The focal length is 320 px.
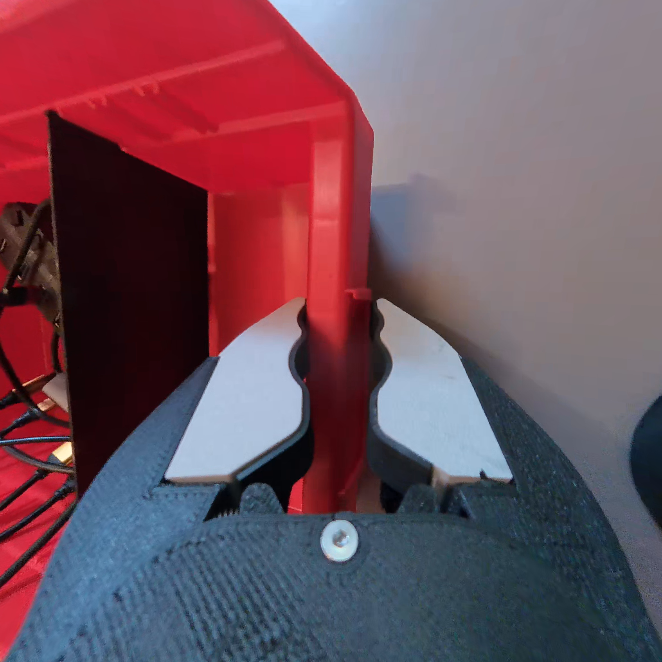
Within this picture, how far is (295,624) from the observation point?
1.67 inches

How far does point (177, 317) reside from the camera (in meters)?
0.166

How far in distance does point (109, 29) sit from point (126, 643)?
0.126 metres

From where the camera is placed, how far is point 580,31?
113mm

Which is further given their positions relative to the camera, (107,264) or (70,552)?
(107,264)

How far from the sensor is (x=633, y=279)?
11.7 cm

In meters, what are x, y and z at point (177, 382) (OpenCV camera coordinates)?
(-0.082, 0.027, 0.173)

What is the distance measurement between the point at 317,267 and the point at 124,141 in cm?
9.8

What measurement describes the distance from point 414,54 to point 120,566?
0.194 m

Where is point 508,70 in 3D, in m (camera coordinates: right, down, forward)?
(0.072, -0.106, 0.123)

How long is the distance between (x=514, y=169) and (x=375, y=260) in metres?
0.069

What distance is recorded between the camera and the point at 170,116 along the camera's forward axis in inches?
4.41

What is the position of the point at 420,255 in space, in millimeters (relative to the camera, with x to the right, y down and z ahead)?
(43, -36, 147)

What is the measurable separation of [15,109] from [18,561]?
0.644ft

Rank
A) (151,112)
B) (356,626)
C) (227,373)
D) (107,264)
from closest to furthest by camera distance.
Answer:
(356,626)
(227,373)
(151,112)
(107,264)

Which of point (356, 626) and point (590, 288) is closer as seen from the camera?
point (356, 626)

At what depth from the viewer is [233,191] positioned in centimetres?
16.9

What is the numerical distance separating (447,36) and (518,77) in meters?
0.036

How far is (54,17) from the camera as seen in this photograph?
0.079 meters

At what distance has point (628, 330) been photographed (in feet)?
0.392

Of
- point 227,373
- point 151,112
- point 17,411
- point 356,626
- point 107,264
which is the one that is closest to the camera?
point 356,626

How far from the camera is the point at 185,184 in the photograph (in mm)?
161
